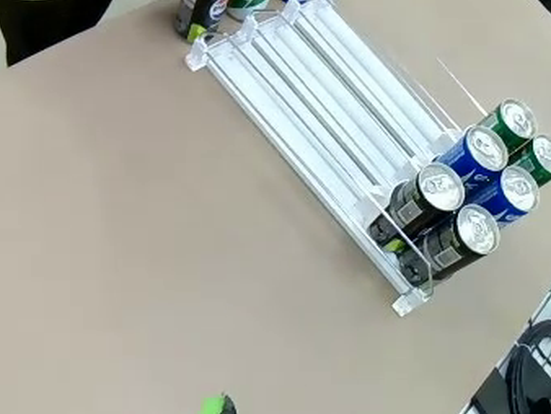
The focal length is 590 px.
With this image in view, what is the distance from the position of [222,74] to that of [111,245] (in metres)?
0.239

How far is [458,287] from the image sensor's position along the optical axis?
66.5 cm

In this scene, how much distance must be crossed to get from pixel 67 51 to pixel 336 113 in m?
0.323

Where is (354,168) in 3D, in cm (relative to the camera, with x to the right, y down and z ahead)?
(9.0, -4.4, 67.4)

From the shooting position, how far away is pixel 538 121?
84.5 cm

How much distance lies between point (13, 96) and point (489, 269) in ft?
1.923

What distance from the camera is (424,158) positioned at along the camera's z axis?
2.346 ft

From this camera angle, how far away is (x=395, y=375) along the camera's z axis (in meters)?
0.591

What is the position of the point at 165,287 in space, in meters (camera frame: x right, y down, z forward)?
(-0.105, 0.075, 0.552)

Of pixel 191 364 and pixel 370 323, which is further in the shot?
pixel 370 323

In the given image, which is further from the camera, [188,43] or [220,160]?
[188,43]

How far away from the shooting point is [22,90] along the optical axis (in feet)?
1.913

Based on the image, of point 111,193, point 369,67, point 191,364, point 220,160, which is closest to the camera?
point 191,364

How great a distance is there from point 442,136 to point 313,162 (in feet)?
0.633

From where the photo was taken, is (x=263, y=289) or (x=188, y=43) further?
(x=188, y=43)

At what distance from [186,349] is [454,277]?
32.5 centimetres

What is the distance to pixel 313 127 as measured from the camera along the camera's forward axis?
680mm

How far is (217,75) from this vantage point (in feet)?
2.192

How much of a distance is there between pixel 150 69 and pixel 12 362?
34.6 centimetres

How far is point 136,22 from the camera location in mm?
666

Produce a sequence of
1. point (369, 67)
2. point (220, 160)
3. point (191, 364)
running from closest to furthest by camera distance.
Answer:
point (191, 364) < point (220, 160) < point (369, 67)

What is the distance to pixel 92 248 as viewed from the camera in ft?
1.783

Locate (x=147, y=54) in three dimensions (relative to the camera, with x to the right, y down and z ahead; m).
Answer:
(-0.148, -0.173, 0.651)
